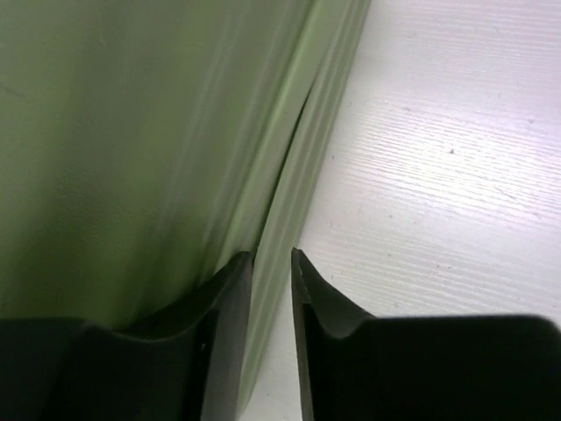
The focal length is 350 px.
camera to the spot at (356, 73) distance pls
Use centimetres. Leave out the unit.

27.3

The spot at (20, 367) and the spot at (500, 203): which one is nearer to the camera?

spot at (20, 367)

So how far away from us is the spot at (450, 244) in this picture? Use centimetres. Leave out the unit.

24.3

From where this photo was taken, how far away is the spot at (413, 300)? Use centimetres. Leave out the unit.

24.5

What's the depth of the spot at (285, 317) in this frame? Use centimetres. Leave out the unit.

26.7

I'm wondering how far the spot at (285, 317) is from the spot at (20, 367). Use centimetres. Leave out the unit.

24.9

